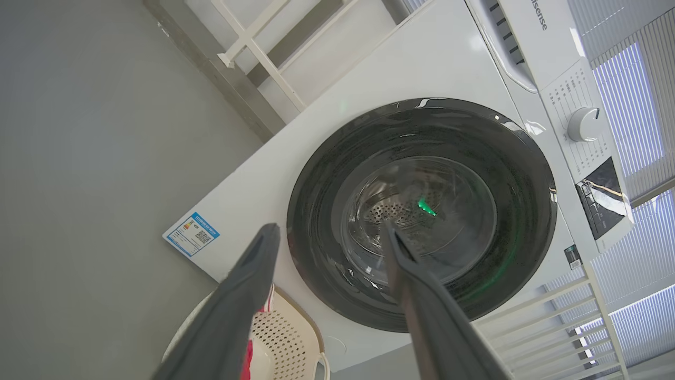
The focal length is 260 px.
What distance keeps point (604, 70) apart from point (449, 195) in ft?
3.74

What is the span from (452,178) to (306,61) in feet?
2.54

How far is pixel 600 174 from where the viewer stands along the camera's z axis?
1.418 ft

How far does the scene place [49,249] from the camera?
386 mm

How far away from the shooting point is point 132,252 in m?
0.49

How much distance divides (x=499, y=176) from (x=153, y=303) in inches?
24.95

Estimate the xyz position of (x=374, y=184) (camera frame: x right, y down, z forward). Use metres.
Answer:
(0.069, 0.003, 0.467)

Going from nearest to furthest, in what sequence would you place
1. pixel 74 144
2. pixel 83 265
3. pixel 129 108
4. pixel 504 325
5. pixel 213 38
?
1. pixel 83 265
2. pixel 74 144
3. pixel 129 108
4. pixel 213 38
5. pixel 504 325

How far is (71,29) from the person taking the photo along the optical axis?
2.135 ft

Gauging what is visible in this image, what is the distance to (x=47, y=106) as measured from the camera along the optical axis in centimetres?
50.2

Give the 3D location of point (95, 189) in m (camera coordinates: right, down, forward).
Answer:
(-0.461, 0.012, 0.494)

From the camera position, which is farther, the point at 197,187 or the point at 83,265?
the point at 197,187

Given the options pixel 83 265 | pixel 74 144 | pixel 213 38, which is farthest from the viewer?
pixel 213 38

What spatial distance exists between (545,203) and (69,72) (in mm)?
1009

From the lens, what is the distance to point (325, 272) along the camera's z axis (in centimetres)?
50.1

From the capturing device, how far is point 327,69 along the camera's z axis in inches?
39.71

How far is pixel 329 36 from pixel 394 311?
3.010ft

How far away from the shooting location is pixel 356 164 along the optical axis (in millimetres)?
417

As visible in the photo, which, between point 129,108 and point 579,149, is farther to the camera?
point 129,108

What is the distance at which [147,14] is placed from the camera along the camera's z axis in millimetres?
977

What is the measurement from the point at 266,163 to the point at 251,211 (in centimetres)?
10.2

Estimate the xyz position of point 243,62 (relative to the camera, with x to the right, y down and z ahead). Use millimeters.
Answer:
(-351, -467, 1009)

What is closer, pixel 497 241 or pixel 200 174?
pixel 497 241
